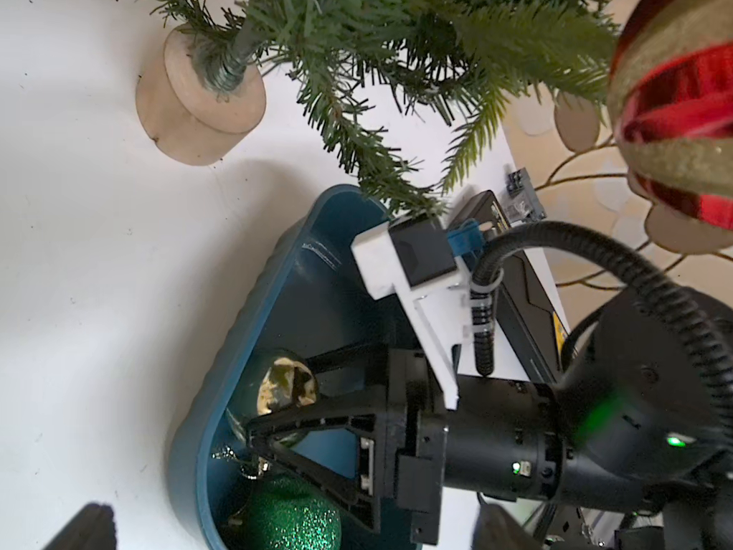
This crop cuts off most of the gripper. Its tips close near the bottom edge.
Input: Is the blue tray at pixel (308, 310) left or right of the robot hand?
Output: Right
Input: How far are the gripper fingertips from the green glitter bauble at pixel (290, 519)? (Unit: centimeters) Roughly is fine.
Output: 19 cm
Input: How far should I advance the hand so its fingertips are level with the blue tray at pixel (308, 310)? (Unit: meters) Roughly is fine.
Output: 0.25 m
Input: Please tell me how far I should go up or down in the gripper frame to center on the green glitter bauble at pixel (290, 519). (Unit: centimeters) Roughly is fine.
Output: 15 cm down
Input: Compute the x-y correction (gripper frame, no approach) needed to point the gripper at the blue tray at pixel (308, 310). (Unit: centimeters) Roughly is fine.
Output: 1 cm right; 12 cm down
